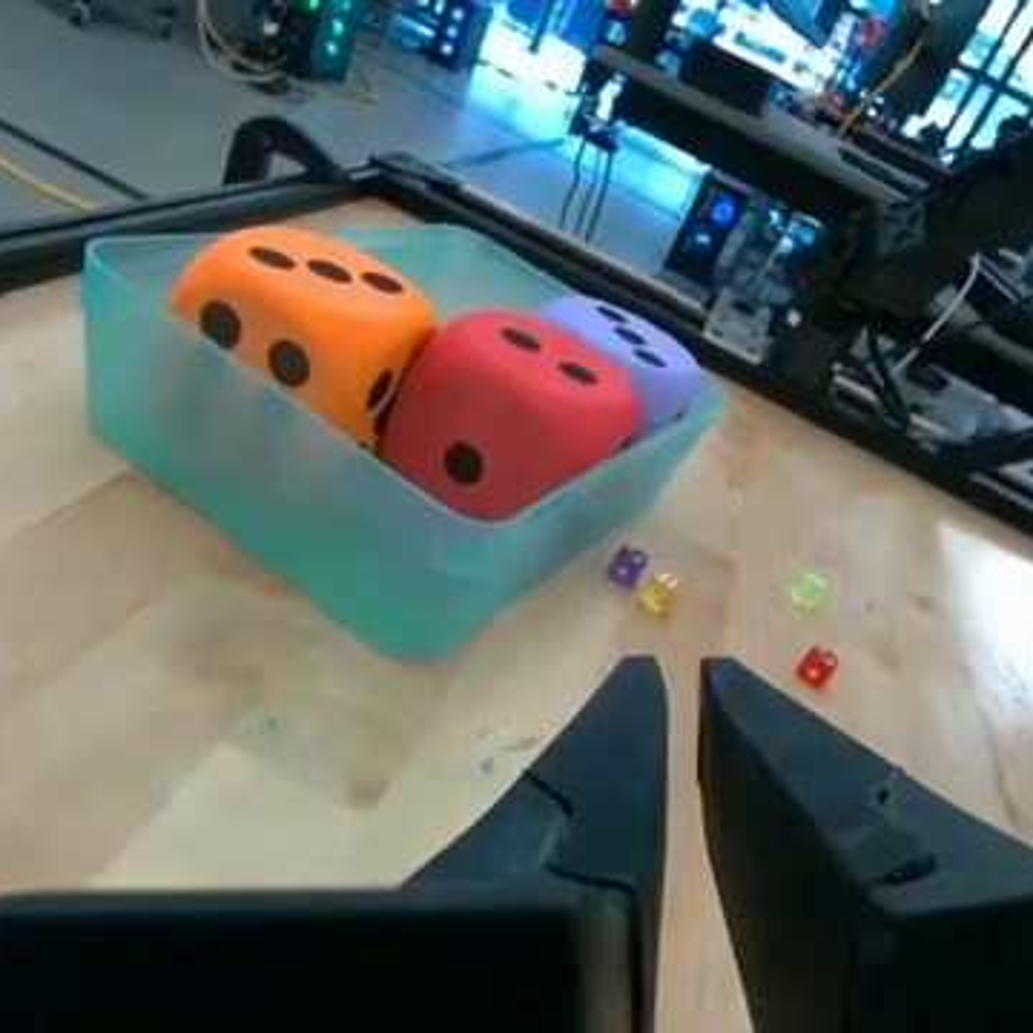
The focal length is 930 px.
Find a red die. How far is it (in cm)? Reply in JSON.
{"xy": [512, 414], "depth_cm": 34.2}
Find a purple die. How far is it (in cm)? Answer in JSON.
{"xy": [652, 357], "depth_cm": 43.3}
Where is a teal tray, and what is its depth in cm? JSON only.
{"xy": [403, 569], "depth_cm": 30.1}
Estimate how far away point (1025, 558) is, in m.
0.68
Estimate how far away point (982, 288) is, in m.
1.10
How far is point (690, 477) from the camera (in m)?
0.54
